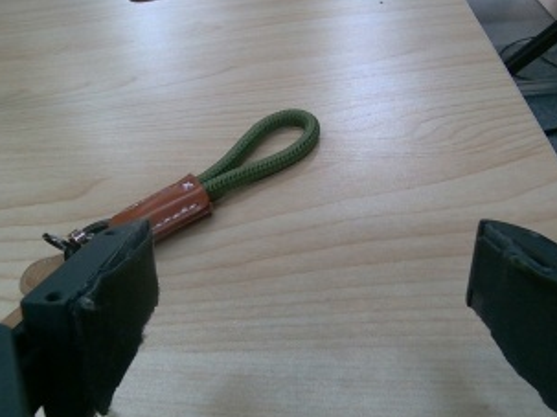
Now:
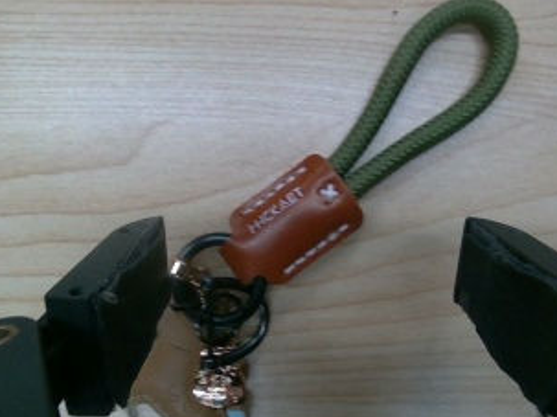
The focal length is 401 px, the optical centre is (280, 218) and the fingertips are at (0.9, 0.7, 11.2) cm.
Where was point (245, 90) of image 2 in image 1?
[158, 160]
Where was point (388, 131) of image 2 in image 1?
[240, 167]
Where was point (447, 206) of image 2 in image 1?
[279, 208]
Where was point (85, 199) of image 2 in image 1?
[39, 217]
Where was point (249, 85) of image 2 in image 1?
[163, 158]
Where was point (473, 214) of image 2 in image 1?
[298, 211]
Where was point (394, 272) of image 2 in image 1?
[235, 249]
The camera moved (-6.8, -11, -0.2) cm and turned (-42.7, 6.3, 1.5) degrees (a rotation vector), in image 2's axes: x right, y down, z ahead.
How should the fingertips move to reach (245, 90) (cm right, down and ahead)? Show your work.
Match in image 1: (158, 160)
Lens distortion: small
With the camera's turn undone = (158, 160) rotated by (42.7, -6.3, -1.5) degrees = (8, -288)
Disparity in y = -288 - 90 = -378 px
Pixels from centre = -288 - 218 = -506 px
Depth = (focal length × move down - pixels from centre × move ahead) / disparity = (401 × (-11) - (-506) × (-0.2)) / (-378) = (-4411 - 101.2) / (-378) = -4512.2 / (-378) = 11.9 cm
Right of the camera = (x - centre x) × depth / focal length = (245 - 280) × 11.9 / 401 = -1.0 cm
Down from the camera = (y - centre y) × depth / focal length = (90 - 218) × 11.9 / 401 = -3.8 cm
Offset = (right, down, depth) - fingertips = (-1.0, -3.8, 11.9) - (0.9, 0.7, 11.2) = (-1.9, -4.5, 0.7) cm
Would the fingertips close on that exact spot? no
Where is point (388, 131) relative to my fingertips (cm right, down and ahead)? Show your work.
Match in image 1: (240, 167)
Lens distortion: small
With the camera's turn undone = (240, 167) rotated by (42.7, -6.3, -1.5) degrees = (150, -264)
Disparity in y = -264 - 131 = -395 px
Pixels from centre = -264 - 218 = -482 px
Depth = (focal length × move down - pixels from centre × move ahead) / disparity = (401 × (-11) - (-482) × (-0.2)) / (-395) = (-4411 - 96.4) / (-395) = -4507.4 / (-395) = 11.4 cm
Right of the camera = (x - centre x) × depth / focal length = (388 - 280) × 11.4 / 401 = 3.1 cm
Down from the camera = (y - centre y) × depth / focal length = (131 - 218) × 11.4 / 401 = -2.5 cm
Offset = (right, down, depth) - fingertips = (3.1, -2.5, 11.4) - (0.9, 0.7, 11.2) = (2.2, -3.2, 0.2) cm
Would the fingertips close on that exact spot? no
